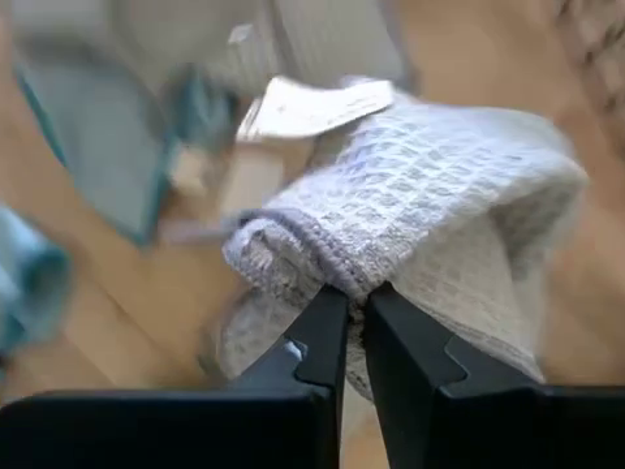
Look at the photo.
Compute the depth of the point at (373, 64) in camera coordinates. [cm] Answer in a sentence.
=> Looking through the camera, the point at (373, 64) is about 26.6 cm away.
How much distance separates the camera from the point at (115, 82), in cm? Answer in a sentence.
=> Seen from the camera, the point at (115, 82) lies at a depth of 28.0 cm.
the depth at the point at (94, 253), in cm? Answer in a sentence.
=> In camera coordinates, the point at (94, 253) has a depth of 30.5 cm.
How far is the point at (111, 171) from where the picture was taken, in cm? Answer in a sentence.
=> The z-distance from the camera to the point at (111, 171) is 28.1 cm.
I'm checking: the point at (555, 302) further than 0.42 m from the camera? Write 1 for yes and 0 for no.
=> 0
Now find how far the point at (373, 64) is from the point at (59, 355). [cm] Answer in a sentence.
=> Between the point at (59, 355) and the point at (373, 64), the distance is 30.1 cm.
